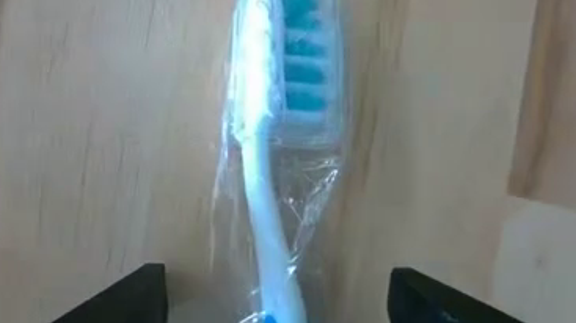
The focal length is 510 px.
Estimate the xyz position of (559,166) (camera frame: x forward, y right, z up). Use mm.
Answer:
(128, 64, -2)

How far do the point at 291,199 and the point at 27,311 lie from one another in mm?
55

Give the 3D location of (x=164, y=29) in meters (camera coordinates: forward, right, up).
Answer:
(0.099, -0.024, 0.026)

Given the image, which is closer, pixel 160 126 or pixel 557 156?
pixel 160 126

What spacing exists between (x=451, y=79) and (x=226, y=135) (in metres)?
0.05

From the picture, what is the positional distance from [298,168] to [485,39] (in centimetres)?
5.4

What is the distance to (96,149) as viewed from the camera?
0.09 meters

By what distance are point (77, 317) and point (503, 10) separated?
0.11 meters

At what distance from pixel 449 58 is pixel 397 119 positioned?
0.062ft

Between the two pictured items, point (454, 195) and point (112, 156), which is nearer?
point (112, 156)

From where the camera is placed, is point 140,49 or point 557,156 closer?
point 140,49

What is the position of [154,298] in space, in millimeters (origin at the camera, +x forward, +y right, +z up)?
(90, -25, -25)

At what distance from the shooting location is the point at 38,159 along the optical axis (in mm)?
90

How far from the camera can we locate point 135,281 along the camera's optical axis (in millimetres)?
90

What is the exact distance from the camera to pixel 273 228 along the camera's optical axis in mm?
95

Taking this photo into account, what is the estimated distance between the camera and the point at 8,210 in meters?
0.09

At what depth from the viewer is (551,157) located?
0.13m

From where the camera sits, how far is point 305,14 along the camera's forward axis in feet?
0.35

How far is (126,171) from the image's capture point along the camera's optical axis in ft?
0.31

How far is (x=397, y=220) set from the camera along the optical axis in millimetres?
113
